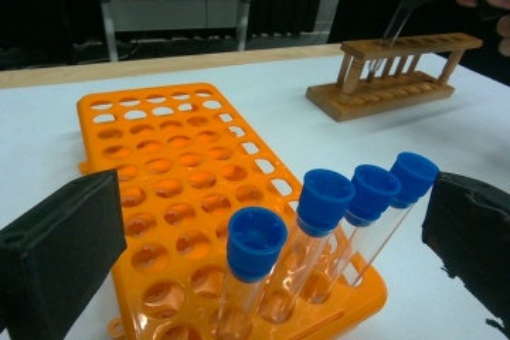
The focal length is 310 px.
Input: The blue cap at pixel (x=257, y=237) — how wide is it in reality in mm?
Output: 14
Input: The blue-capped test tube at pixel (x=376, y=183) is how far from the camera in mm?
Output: 109
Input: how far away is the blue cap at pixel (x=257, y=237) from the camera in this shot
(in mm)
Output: 88
